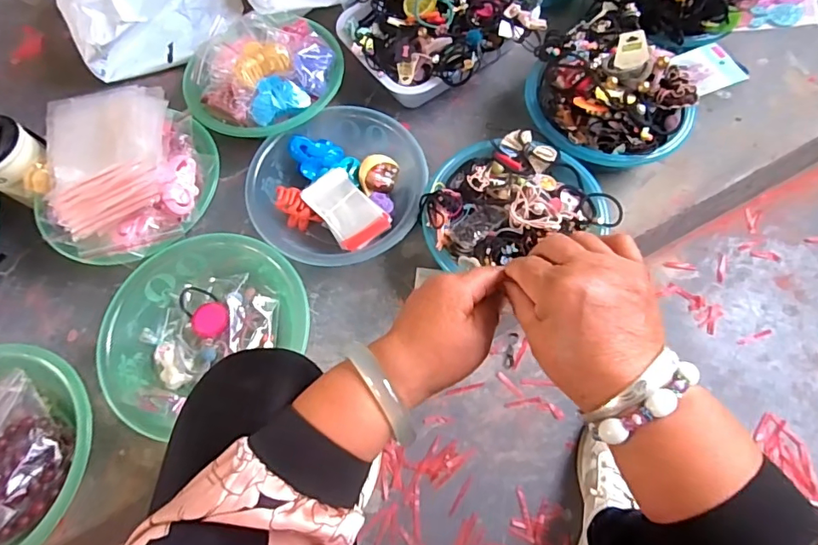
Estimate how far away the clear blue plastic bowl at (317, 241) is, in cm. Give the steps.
Edge pixels: (244, 187), (427, 186)
Actual span ≈ 25.4 cm
Span in pixels = √((427 − 244)² + (187 − 186)²) = 183 px
Focal length ≈ 500 px
Distance = focal length × actual span / span in pixels = 500 × 25.4 / 183 = 69.4 cm
